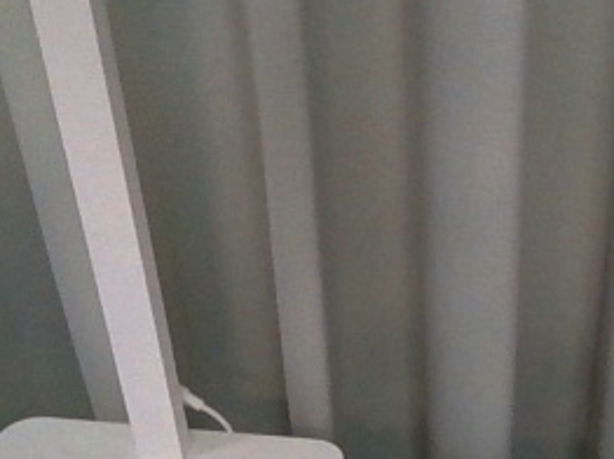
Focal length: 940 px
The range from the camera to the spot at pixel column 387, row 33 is 49.3 centimeters.
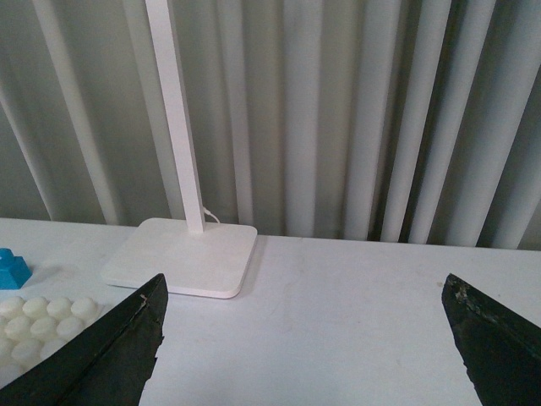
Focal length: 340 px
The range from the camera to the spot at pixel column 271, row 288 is 47.1 centimeters.
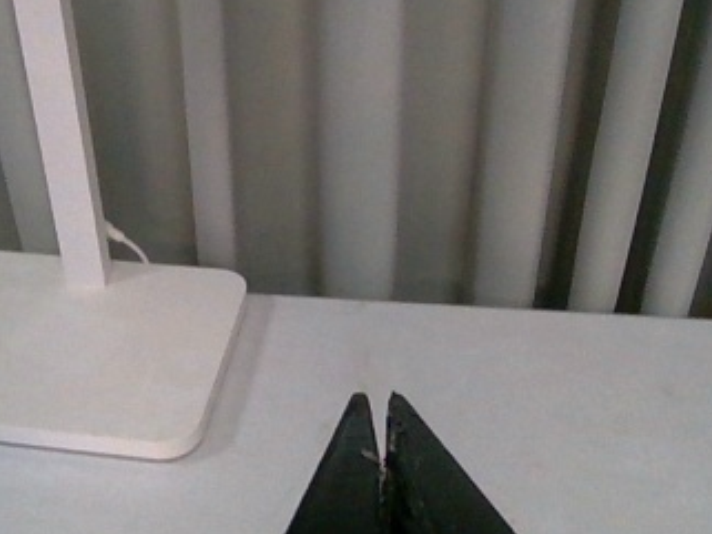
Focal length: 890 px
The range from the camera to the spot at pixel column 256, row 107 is 57.7 centimeters.
